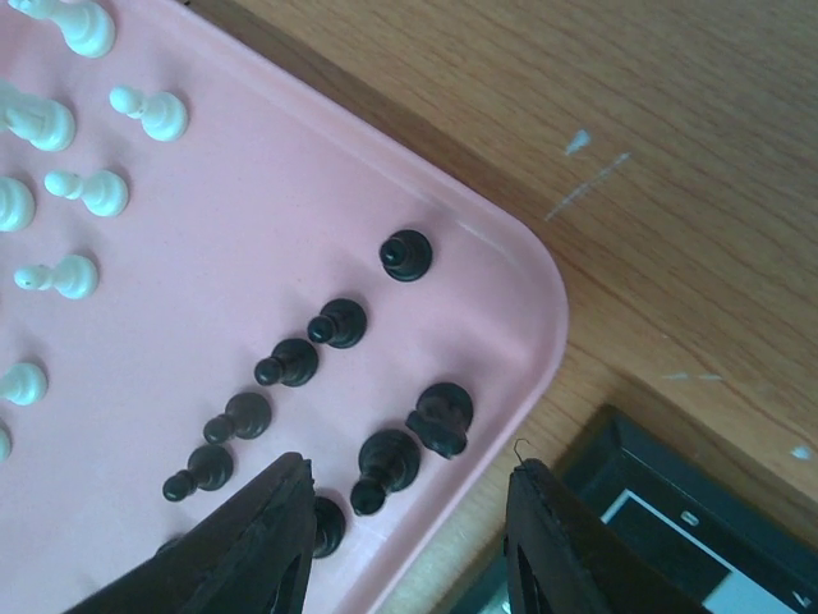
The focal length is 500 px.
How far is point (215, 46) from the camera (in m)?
0.160
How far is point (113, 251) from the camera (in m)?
0.176
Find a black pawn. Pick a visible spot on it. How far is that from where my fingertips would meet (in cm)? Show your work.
Where the fingertips would meet: pixel (415, 483), depth ≈ 9.5 cm
Black pawn: pixel (390, 453), depth ≈ 15.2 cm
Forward = object depth - fingertip depth = 15.2 - 9.5 = 5.7 cm
Right of the fingertips ≈ -0.7 cm
Down from the fingertips ≈ 1.1 cm
Straight-line distance = √(forward² + right² + down²) = √(5.7² + (-0.7)² + 1.1²) = 5.8 cm
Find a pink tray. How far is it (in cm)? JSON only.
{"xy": [257, 220], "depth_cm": 16.4}
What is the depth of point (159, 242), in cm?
17.2
